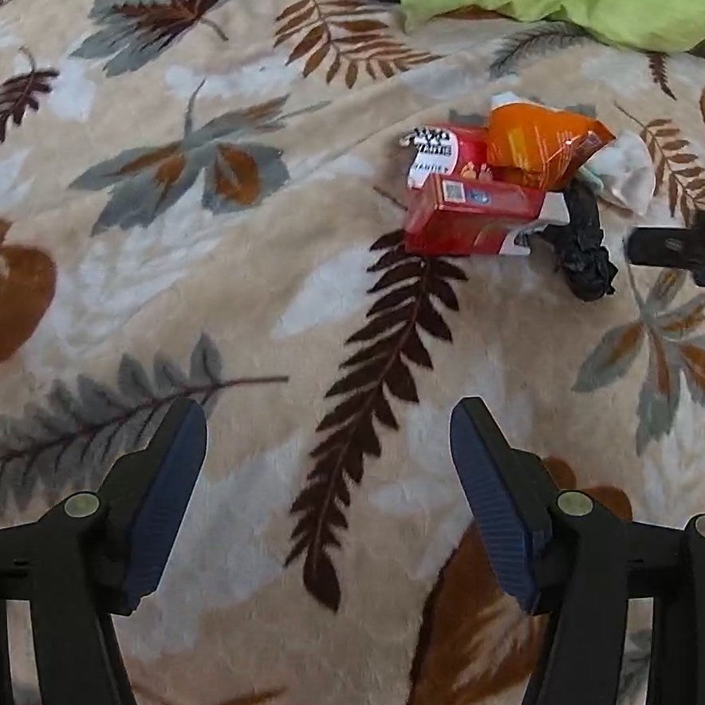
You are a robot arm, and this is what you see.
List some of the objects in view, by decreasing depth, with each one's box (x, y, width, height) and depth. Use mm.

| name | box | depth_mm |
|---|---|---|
| red and white packet | [400, 124, 93, 66] | 302 |
| orange plastic packet | [487, 94, 127, 97] | 267 |
| red cardboard box | [404, 173, 165, 83] | 259 |

